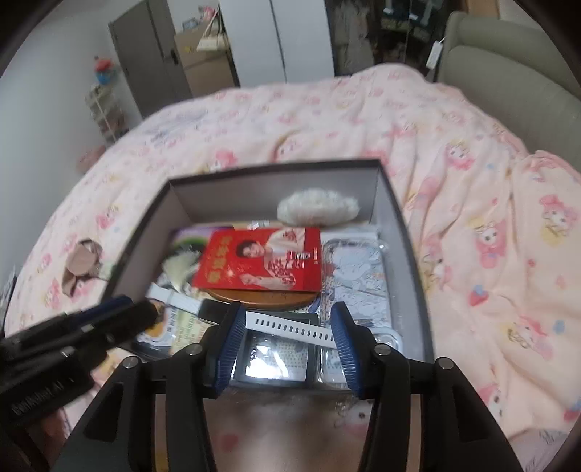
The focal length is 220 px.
the point at (239, 87) distance from viewpoint	153.1 cm.
the point at (434, 292) camera distance	20.2 cm.
the point at (191, 370) camera depth	6.3 cm.
est. distance the point at (224, 305) to the point at (434, 292)	22.3 cm.
